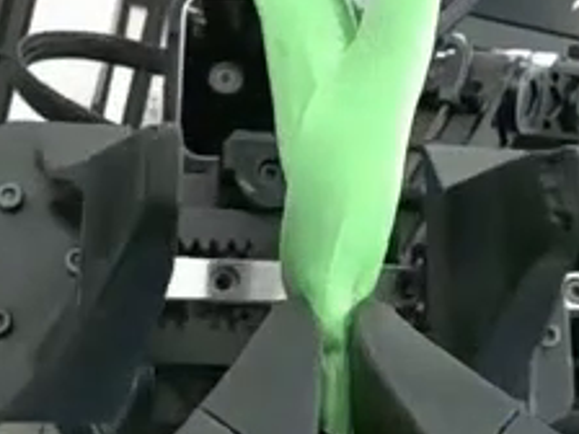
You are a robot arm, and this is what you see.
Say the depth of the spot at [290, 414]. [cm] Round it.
7
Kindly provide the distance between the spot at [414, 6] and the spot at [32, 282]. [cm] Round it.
9
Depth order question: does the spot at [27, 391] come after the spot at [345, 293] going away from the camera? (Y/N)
Y
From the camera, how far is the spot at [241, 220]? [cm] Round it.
19
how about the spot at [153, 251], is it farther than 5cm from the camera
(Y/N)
Y
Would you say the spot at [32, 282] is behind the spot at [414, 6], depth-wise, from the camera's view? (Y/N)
Y
